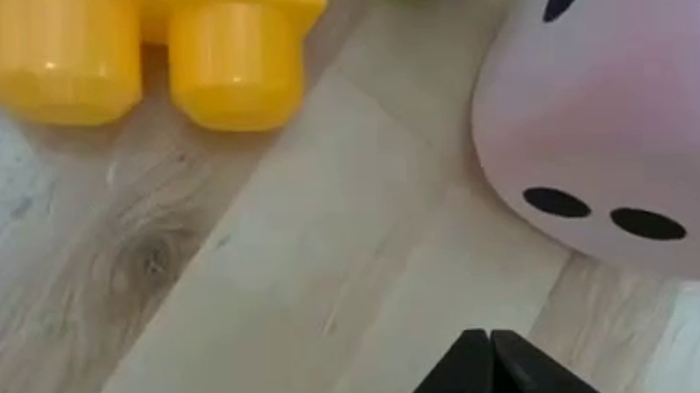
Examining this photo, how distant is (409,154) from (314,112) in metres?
0.03

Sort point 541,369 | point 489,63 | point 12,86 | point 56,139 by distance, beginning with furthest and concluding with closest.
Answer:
point 489,63 > point 56,139 > point 12,86 > point 541,369

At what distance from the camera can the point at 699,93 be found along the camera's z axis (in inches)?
3.87

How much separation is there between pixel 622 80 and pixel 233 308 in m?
0.10

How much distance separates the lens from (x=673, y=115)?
0.10 m

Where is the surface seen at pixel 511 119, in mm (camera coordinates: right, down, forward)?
(38, -18, 138)

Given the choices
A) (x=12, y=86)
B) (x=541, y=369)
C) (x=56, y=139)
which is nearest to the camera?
(x=541, y=369)

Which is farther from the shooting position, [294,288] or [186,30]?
[294,288]

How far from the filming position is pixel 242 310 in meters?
0.14

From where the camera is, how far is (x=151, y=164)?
14.3 centimetres

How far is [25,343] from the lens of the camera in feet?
0.43

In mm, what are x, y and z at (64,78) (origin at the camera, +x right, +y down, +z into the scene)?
(-49, -20, 115)

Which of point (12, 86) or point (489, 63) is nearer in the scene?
point (12, 86)

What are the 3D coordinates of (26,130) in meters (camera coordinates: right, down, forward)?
(-0.066, -0.013, 0.136)

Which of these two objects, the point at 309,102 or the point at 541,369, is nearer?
the point at 541,369

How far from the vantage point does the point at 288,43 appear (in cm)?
12.9

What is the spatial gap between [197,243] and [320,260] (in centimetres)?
2.9

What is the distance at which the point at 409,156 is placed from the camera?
0.16 meters

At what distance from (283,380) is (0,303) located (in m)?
0.06

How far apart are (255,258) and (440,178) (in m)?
0.05

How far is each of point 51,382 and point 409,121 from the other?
0.10 metres

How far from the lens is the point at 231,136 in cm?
14.9

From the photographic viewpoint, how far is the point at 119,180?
0.14 meters
